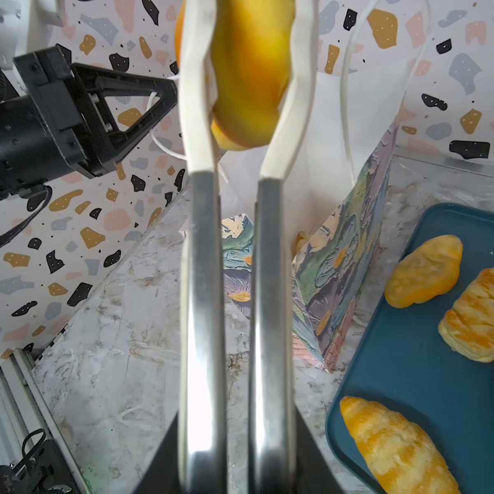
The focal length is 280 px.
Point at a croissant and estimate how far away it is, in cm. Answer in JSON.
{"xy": [396, 445], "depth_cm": 27.7}
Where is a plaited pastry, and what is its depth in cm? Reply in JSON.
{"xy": [490, 312], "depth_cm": 30.8}
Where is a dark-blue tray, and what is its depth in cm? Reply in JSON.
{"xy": [426, 363], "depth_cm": 34.0}
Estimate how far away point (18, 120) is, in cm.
18.7
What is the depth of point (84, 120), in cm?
19.7
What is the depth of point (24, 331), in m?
0.573
